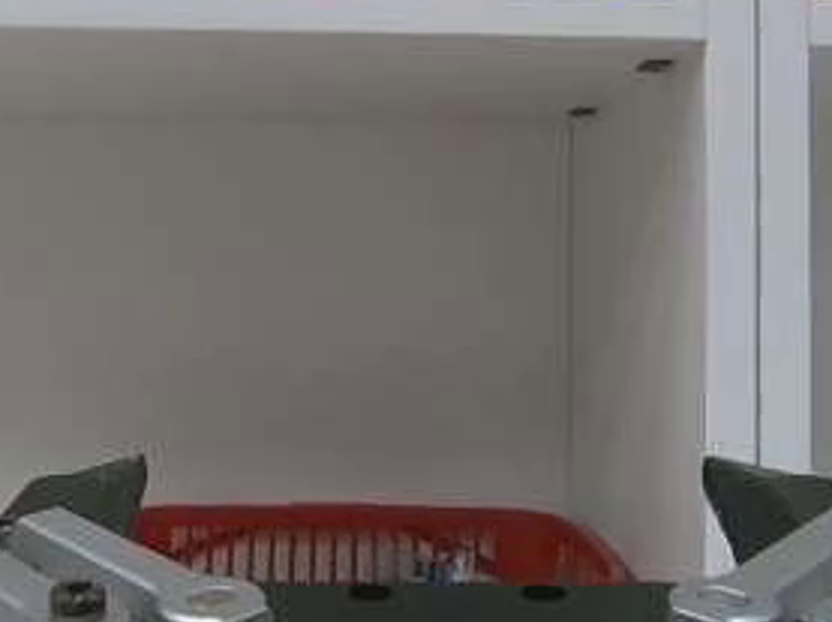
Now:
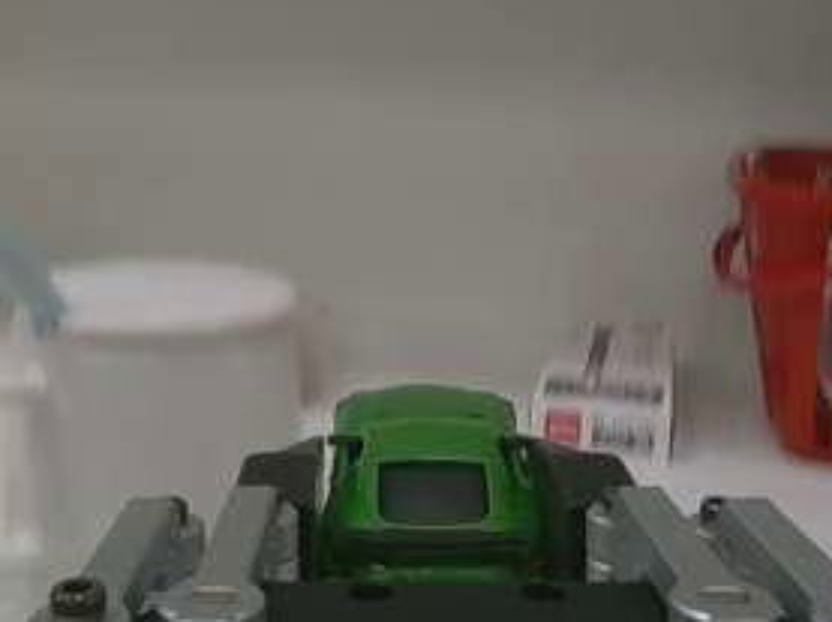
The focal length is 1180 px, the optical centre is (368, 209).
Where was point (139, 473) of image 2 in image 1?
out of view
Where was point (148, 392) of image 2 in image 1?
out of view
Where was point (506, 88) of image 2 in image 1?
out of view
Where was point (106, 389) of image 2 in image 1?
out of view
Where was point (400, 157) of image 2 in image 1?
out of view
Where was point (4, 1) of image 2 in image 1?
out of view
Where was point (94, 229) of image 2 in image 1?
out of view
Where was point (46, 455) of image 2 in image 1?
out of view
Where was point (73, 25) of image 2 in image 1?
out of view
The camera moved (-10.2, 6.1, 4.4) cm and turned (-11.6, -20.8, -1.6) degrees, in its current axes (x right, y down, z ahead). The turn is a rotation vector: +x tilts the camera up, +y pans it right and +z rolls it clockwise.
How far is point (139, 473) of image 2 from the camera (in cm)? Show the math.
Match in image 1: out of view, so can't triangulate
Depth ≈ 33.1 cm
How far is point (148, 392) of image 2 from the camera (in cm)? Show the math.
Match in image 1: out of view, so can't triangulate
Depth ≈ 33.2 cm
